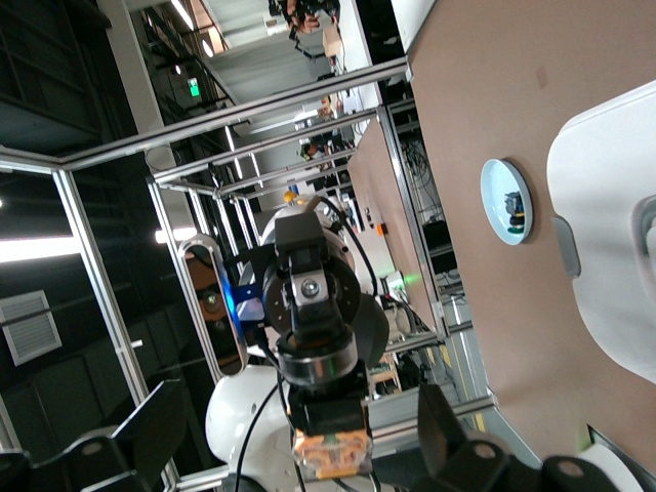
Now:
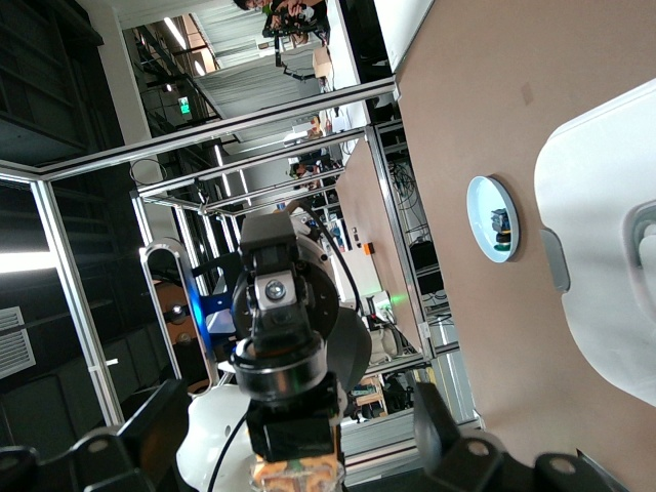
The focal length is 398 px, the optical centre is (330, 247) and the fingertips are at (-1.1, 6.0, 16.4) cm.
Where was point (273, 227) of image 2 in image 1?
[304, 228]
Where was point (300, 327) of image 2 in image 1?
[335, 322]
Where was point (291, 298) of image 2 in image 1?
[324, 295]
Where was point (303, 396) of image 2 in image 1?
[338, 381]
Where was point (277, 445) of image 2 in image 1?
[315, 422]
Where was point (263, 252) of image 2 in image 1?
[297, 253]
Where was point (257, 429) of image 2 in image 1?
[298, 409]
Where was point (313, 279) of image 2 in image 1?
[337, 271]
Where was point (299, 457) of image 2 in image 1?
[335, 432]
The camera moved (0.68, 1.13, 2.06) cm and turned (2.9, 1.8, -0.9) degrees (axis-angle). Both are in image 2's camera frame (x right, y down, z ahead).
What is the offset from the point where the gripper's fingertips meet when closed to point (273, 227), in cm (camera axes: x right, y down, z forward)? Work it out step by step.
In image 1: (304, 228)
Lens distortion: small
With the camera's turn undone = (304, 228) rotated by (-2.9, -1.8, 0.9) degrees = (292, 248)
Parallax in y = 248 − 227 = 21 px
Pixels from centre = 248 − 247 = 1 px
Depth = (focal length × move down − pixels from centre × move ahead) / parallax = (398 × 1.13 − 1 × 2.06) / 21 = (449.74 − 2.06) / 21 = 447.68 / 21 = 21.3 cm
Right of the camera = (x − centre x) × depth / focal length = (273 − 330) × 21.3 / 398 = -3.1 cm
Down from the camera = (y − centre y) × depth / focal length = (227 − 247) × 21.3 / 398 = -1.1 cm
Offset = (right, down, depth) − fingertips = (-3.1, -1.1, 21.3) − (-1.1, 6.0, 16.4) = (-2.0, -7.1, 4.9) cm
Between the fingers? no
